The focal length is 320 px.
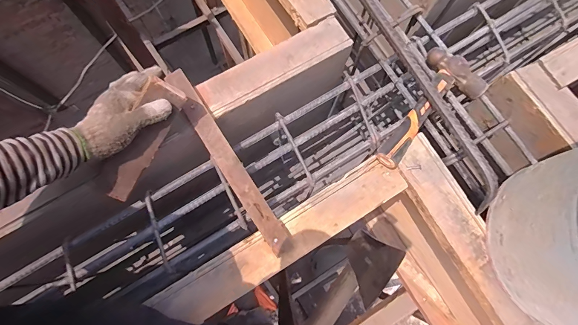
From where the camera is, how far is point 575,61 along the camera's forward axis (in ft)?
1.91

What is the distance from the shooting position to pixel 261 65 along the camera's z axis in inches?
22.58

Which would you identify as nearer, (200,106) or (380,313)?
(200,106)

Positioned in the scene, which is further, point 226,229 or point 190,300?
point 226,229

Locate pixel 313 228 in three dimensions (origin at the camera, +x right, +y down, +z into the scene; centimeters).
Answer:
(4.0, 10.5, 51.4)

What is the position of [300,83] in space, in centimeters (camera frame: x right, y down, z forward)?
(2.2, -15.1, 61.5)

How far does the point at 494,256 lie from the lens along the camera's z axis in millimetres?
484

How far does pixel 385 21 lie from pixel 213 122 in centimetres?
35.6

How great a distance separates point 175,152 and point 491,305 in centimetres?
56.3

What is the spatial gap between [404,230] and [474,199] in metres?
0.31

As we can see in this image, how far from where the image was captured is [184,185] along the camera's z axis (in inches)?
22.84

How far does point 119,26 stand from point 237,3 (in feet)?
2.18

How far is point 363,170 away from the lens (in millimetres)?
537

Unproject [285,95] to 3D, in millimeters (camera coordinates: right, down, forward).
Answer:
(-7, -130, 625)

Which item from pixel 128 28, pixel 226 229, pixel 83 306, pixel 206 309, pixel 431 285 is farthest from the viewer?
pixel 128 28

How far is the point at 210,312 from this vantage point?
484 mm

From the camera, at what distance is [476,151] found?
50.2 cm

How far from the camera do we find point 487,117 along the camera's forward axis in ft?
2.21

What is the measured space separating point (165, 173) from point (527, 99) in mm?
664

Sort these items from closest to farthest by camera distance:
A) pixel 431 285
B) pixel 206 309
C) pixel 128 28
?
pixel 206 309 < pixel 431 285 < pixel 128 28

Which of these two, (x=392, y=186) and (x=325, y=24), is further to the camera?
(x=325, y=24)

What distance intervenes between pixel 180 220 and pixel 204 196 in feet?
1.21

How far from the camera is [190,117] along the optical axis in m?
0.53
